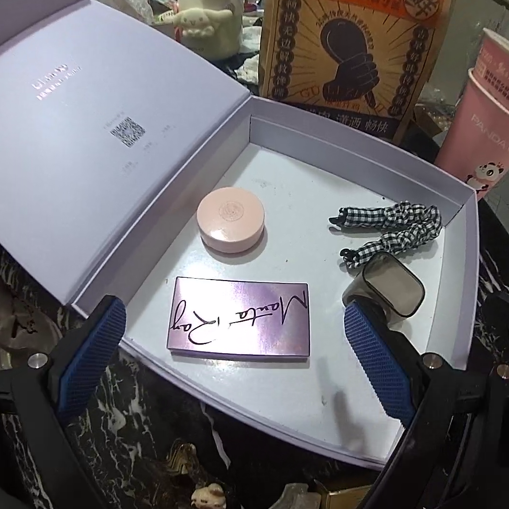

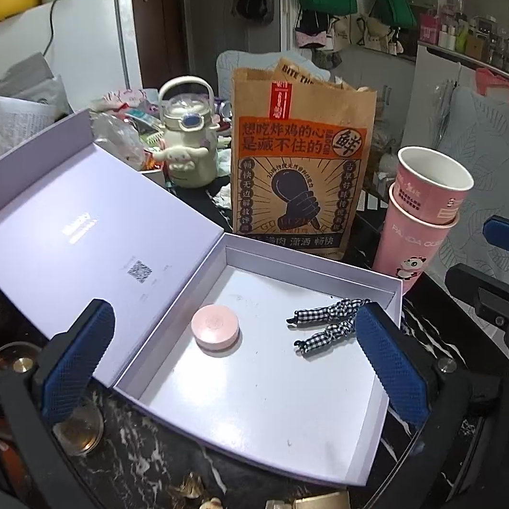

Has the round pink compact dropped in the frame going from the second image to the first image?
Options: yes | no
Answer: no
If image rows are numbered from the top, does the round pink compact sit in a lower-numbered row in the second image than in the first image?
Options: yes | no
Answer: no
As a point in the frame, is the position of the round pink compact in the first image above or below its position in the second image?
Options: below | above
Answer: above
